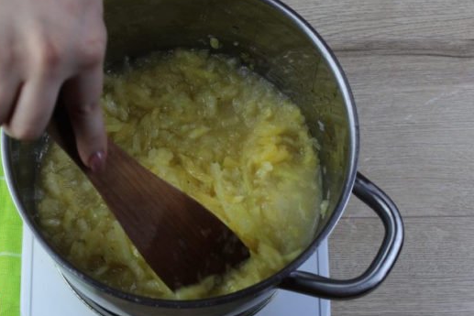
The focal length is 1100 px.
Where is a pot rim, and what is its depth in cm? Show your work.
Position in the image: (349, 167)
Edge pixels: (129, 299), (294, 13)
Apparent size = sqrt((294 - 129)^2 + (299 - 13)^2) = 330 px
Real size ≈ 22.3 cm
Depth = focal length * real size / apparent size = 1100 * 22.3 / 330 = 74.3 cm
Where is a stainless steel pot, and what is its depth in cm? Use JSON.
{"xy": [282, 66], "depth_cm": 85.4}
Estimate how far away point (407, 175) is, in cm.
91.6
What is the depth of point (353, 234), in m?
0.896
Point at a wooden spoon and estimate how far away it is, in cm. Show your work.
Position in the image: (158, 216)
Edge pixels: (51, 123), (224, 271)
Apparent size = sqrt((224 - 51)^2 + (271 - 123)^2) = 228 px
Real size ≈ 15.7 cm
Depth = focal length * real size / apparent size = 1100 * 15.7 / 228 = 75.7 cm
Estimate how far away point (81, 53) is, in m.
0.588
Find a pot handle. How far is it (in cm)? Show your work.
Position in the image: (377, 264)
Edge pixels: (322, 298), (395, 205)
Apparent size = sqrt((395 - 322)^2 + (298 - 205)^2) = 118 px
Real size ≈ 7.7 cm
Depth = focal length * real size / apparent size = 1100 * 7.7 / 118 = 71.8 cm
